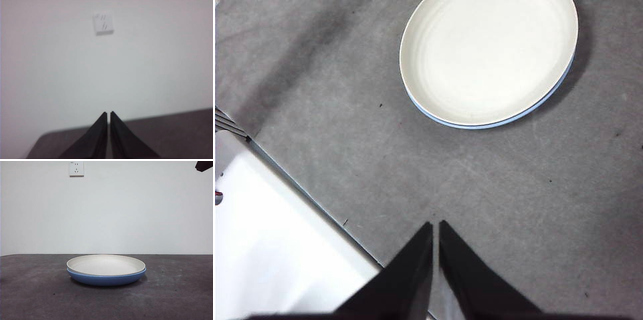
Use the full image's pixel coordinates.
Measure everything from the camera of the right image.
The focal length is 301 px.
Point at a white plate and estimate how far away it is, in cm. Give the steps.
Pixel: (488, 58)
Opposite edges: (400, 64), (570, 64)
Span in the image = 570 - 400 = 170 px
True span ≈ 19.4 cm
Depth = focal length · true span / span in the image = 301 · 19.4 / 170 = 34.3 cm
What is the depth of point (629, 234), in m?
0.270
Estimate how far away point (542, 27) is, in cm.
34.6
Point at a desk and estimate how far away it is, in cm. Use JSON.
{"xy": [536, 214], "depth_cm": 30.0}
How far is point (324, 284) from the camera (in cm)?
34.9
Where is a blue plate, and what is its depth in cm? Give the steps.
Pixel: (482, 124)
Opposite edges: (400, 64), (570, 64)
Span in the image = 570 - 400 = 170 px
True span ≈ 19.4 cm
Depth = focal length · true span / span in the image = 301 · 19.4 / 170 = 34.3 cm
